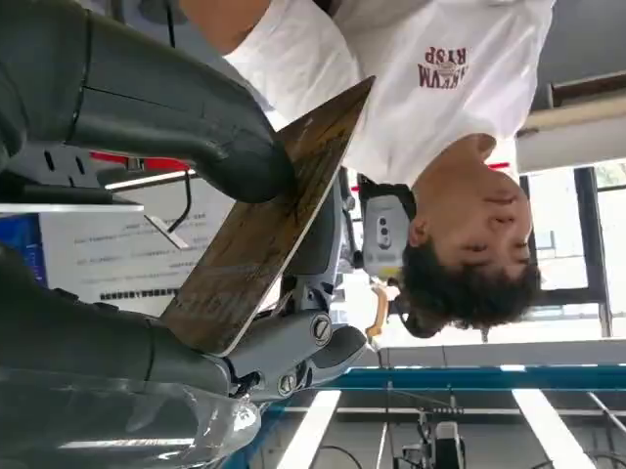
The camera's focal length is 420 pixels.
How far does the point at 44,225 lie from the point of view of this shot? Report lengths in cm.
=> 617.8 cm.
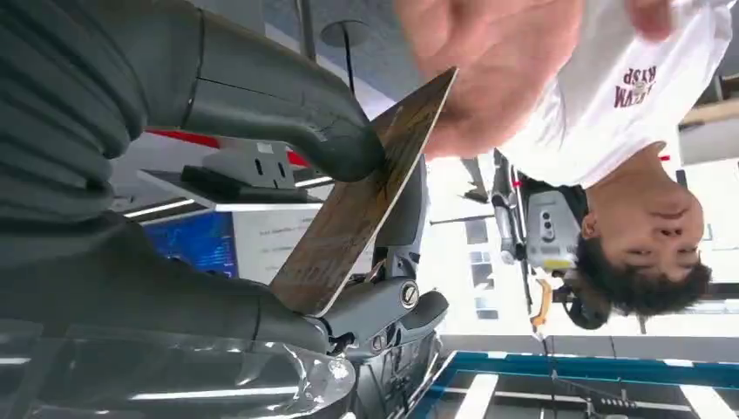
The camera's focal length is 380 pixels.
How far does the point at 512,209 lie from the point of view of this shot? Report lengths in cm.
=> 196.0 cm.
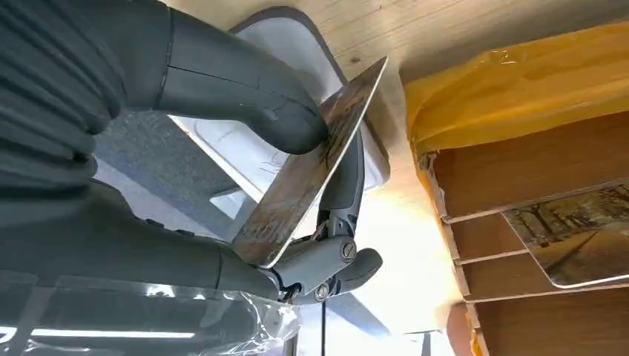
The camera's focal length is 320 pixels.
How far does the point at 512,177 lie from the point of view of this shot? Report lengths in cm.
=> 14.1 cm.
